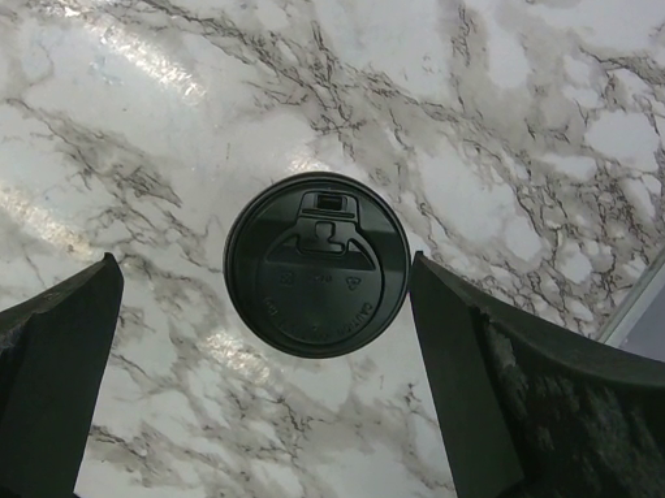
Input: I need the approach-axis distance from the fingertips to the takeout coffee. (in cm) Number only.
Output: 5.2
